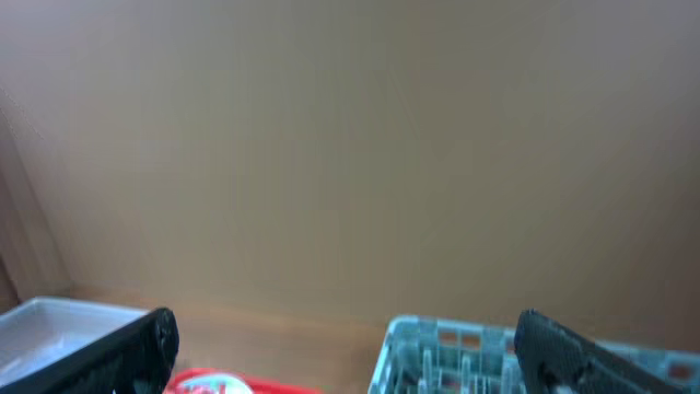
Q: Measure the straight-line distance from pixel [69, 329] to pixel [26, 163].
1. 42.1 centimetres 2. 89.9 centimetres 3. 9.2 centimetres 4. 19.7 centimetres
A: 1
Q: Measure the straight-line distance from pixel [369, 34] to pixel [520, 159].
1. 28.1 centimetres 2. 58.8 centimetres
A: 1
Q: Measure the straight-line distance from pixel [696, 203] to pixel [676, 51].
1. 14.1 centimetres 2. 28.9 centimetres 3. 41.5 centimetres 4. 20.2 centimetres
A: 4
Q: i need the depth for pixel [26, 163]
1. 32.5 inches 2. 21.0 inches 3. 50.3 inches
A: 1
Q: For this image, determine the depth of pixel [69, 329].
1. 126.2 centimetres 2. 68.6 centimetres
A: 2
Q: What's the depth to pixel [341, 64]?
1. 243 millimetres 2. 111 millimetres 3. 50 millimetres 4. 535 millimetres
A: 4
